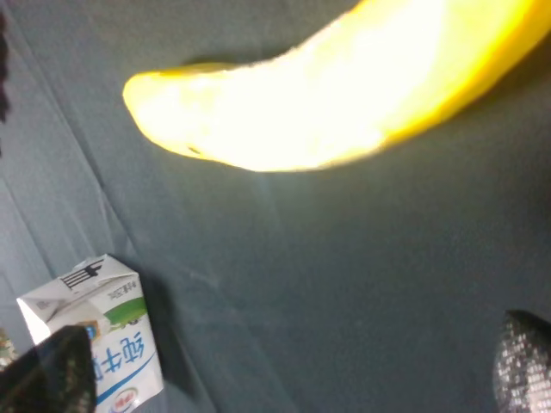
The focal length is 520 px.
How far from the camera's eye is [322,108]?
13.6cm

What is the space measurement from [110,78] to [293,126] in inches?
6.25

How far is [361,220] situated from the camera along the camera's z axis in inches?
7.46

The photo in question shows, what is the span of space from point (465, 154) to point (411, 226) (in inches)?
1.31

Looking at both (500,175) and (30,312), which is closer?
(500,175)

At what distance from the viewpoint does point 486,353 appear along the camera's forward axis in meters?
0.17

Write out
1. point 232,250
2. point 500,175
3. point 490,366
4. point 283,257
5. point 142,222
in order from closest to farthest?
point 500,175, point 490,366, point 283,257, point 232,250, point 142,222

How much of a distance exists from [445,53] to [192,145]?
10.5cm

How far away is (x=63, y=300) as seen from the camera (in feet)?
1.02

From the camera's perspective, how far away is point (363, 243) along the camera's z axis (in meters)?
0.19

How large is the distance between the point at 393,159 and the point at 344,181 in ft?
0.08

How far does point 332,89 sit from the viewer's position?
0.430ft

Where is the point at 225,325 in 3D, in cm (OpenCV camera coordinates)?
(-2.9, 6.6, 29.2)

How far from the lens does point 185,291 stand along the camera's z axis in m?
0.31

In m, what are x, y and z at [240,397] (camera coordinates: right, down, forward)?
(-0.022, 0.114, 0.315)

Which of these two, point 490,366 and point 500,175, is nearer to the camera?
point 500,175

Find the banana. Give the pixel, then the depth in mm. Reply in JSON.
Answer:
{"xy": [344, 95], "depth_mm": 129}

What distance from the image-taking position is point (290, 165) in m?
0.15
